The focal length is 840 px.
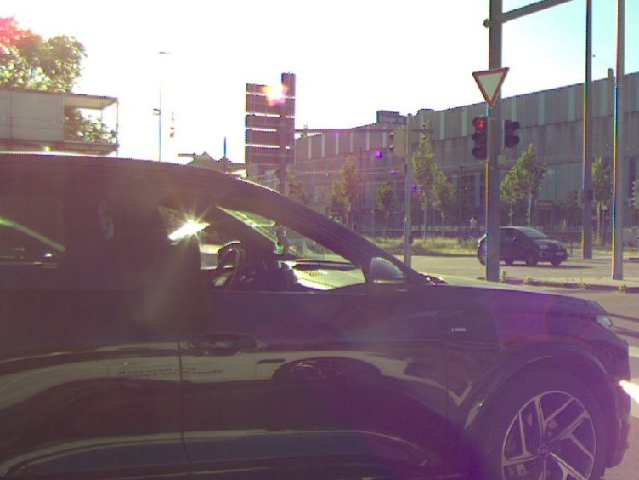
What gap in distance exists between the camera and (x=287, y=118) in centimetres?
3375

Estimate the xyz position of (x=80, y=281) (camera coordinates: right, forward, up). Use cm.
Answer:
(-81, 306, -13)

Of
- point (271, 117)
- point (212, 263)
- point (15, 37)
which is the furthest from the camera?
point (15, 37)

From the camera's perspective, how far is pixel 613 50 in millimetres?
18804

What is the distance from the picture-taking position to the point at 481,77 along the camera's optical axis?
629 inches

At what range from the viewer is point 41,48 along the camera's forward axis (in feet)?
221

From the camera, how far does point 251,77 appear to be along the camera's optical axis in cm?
3337

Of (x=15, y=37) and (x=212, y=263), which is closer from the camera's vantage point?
(x=212, y=263)

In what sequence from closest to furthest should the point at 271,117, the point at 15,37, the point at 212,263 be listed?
the point at 212,263 → the point at 271,117 → the point at 15,37

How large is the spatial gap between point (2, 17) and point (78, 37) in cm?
563

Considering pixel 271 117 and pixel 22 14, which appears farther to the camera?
pixel 22 14

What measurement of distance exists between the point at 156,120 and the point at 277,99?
43.0 ft

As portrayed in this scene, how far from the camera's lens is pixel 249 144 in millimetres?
33428

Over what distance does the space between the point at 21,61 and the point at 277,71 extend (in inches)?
1557

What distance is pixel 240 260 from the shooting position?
4.92 m

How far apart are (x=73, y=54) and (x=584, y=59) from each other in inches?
1679

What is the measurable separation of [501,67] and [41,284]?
13855mm

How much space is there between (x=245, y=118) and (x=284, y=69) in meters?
2.52

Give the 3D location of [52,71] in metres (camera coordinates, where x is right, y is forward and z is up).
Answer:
(-21.14, 71.47, 13.16)

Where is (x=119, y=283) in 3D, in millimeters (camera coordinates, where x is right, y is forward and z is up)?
(-719, 3242, -152)

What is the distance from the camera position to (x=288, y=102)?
111ft

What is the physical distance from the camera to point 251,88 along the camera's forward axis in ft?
109
